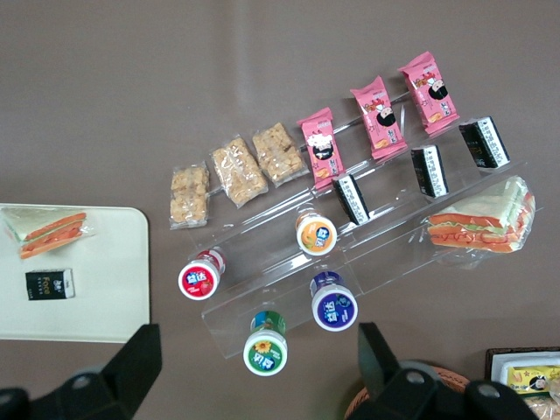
Query: Estimate how far from the lens the surface at (472, 299) is.
Result: Approximately 0.65 m.
Query: How far does the green gum at (265, 347) lie from the point of view of this shot?
Result: Approximately 0.42 m.
Query: What is the distance between the camera and the surface at (174, 118)?
Result: Approximately 0.61 m.
Query: Which sits closer to the camera, the surface at (329, 279) or the surface at (80, 17), in this frame?
Result: The surface at (329, 279).
Query: how far away is the surface at (416, 194) from the camera in this shot
Result: Approximately 0.62 m.
Query: What distance is the surface at (49, 70) from the camera at?
Result: Approximately 0.60 m.
